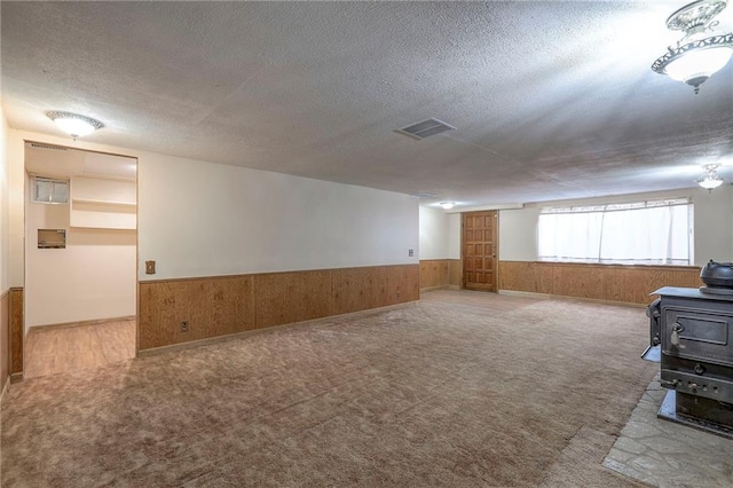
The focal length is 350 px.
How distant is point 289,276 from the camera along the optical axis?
17.3ft

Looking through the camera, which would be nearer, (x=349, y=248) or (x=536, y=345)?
(x=536, y=345)

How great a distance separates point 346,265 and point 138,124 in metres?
3.77

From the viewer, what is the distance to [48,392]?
296cm

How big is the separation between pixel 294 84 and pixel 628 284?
7.70m

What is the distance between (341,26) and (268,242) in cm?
379

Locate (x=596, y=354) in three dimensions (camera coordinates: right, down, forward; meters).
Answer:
(2.63, 1.26, 3.96)

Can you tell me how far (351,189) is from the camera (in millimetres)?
6152

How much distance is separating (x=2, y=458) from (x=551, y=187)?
720cm

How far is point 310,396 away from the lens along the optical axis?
285cm

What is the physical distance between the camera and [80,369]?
352 cm

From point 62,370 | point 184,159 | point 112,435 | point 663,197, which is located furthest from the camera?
point 663,197

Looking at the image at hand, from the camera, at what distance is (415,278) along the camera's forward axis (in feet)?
24.6

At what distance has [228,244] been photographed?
4645mm

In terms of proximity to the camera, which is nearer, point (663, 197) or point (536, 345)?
point (536, 345)

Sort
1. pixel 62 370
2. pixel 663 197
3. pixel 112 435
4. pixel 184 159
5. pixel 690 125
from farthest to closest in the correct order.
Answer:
pixel 663 197
pixel 184 159
pixel 62 370
pixel 690 125
pixel 112 435

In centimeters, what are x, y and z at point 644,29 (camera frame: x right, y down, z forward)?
(132, -102, 164)

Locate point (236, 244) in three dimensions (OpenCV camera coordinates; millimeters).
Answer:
(-1774, 8, 4723)

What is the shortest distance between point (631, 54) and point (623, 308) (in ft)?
21.4

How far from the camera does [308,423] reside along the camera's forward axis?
2.44 metres

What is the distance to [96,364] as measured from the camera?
3.66 metres

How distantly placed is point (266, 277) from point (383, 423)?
3.11 metres
